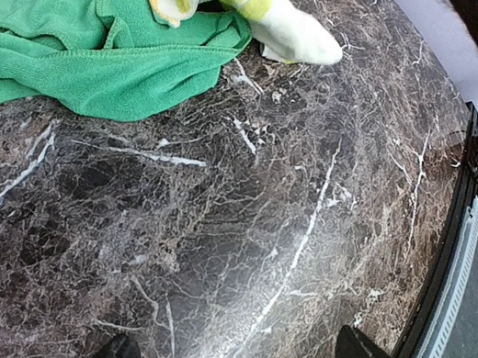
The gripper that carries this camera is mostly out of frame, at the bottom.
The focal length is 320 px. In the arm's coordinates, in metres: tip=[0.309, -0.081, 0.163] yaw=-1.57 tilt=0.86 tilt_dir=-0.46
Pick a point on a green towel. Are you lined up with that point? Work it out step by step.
Green towel: pixel (68, 31)
Going straight down, the gripper lands at: (148, 312)
Gap right in the image ~ -0.092 m
Gap up in the image ~ 0.197 m
Image right, in the arm's axes = (cos(yaw), sin(yaw)) = (cos(-1.57), sin(-1.57)) = (0.001, -1.000)
Image up, in the arm's axes = (-sin(yaw), cos(yaw)) = (1.000, 0.001)
Move = gap right * image right + gap up * image up = -0.092 * (0.001, -1.000) + 0.197 * (1.000, 0.001) = (0.197, 0.092) m
Goal = tip + move = (0.309, -0.081) + (0.197, 0.092) = (0.506, 0.011) m
Distance to move = sqrt(0.197**2 + 0.092**2) = 0.217 m
Lined up (within 0.02 m)? 0.217 >= 0.02, so no
